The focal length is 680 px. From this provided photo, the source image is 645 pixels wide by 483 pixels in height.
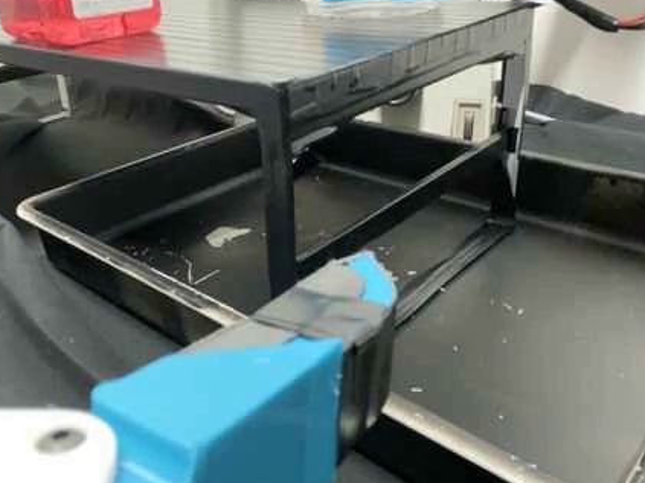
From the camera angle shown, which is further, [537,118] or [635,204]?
[537,118]

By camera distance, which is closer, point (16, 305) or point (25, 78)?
point (16, 305)

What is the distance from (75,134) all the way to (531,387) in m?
0.561

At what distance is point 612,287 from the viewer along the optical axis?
1.367 feet

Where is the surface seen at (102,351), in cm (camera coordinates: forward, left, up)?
(34.9, 11.3, -5.7)

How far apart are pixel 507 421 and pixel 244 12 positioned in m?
0.295

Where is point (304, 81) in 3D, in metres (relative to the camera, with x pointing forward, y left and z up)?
(0.258, 0.007, 0.062)

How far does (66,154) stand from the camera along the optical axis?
2.165ft

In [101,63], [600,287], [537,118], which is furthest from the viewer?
[537,118]

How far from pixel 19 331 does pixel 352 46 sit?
23.6 centimetres

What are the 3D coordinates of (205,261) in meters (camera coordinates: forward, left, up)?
(0.452, 0.079, -0.013)

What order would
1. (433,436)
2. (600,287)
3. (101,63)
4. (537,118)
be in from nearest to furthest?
(433,436)
(101,63)
(600,287)
(537,118)

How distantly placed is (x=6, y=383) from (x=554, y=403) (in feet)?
0.864

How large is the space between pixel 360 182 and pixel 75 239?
25.3cm

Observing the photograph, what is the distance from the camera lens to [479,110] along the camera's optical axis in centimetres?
63.5

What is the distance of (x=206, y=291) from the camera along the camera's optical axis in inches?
16.53

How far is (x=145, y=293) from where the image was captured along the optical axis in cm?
36.4

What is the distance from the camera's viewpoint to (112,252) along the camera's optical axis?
38.4cm

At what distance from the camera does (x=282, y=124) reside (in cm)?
25.5

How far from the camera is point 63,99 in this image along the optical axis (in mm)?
820

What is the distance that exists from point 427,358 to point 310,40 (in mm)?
172

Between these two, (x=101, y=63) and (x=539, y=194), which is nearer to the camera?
(x=101, y=63)

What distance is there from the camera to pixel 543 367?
1.151 feet
